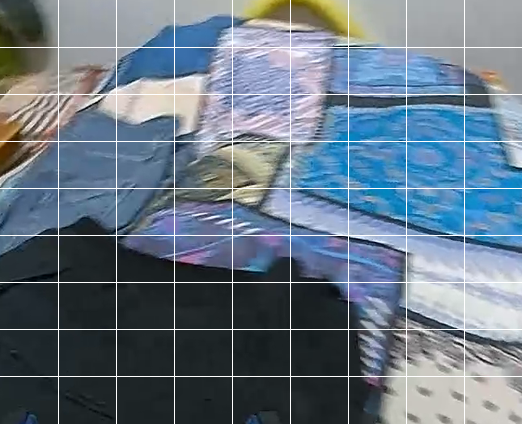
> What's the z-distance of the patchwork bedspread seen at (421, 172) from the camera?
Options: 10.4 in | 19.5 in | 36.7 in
19.5 in
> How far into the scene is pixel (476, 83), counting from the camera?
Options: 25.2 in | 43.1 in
25.2 in
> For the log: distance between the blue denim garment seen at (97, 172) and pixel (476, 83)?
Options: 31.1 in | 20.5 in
20.5 in
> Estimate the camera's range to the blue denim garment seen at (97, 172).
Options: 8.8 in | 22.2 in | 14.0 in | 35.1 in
22.2 in
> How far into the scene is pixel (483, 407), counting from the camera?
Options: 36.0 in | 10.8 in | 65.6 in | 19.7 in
10.8 in
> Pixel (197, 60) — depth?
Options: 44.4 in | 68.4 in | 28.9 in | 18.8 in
28.9 in
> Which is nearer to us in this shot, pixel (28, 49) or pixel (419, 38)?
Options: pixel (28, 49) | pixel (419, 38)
pixel (419, 38)
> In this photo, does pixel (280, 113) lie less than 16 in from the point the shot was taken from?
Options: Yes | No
No
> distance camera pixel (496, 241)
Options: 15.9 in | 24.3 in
15.9 in
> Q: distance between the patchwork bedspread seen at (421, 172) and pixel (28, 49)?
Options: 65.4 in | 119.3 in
65.4 in
